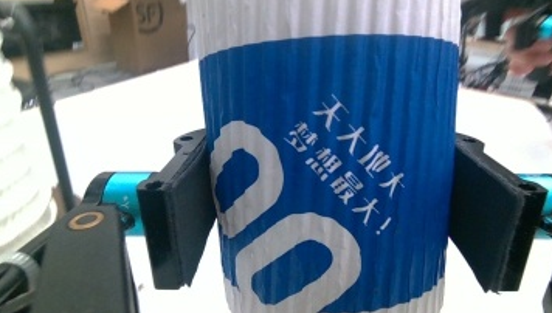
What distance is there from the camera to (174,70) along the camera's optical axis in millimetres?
523

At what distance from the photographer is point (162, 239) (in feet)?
0.244

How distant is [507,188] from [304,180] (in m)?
0.042

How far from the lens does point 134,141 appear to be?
319 mm

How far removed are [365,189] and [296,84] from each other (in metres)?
0.025

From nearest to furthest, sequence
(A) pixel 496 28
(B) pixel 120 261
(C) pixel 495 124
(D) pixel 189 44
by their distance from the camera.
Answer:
(B) pixel 120 261 → (A) pixel 496 28 → (C) pixel 495 124 → (D) pixel 189 44

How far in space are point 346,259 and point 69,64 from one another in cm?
292.1

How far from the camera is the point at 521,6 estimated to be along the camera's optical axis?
0.986 feet

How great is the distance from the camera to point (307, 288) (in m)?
0.074

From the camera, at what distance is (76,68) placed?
2.528 meters

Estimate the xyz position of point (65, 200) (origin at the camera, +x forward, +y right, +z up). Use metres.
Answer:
(0.194, -0.117, -0.025)

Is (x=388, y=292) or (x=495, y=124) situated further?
(x=495, y=124)

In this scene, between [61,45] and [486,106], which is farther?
[61,45]

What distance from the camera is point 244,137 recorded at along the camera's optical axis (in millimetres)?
71

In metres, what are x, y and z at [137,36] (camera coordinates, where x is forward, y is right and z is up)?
(2.339, -0.952, 0.828)

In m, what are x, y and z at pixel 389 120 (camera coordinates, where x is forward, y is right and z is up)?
(0.064, 0.022, 0.007)

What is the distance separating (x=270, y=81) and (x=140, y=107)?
362 millimetres

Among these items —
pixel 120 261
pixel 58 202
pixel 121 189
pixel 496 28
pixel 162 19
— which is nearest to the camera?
pixel 120 261

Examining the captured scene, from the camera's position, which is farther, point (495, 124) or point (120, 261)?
point (495, 124)

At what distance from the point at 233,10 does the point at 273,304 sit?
0.064 meters

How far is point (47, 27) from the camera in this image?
2.324 metres

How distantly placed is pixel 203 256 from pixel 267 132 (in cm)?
15.5

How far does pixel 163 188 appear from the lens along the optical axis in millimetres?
71
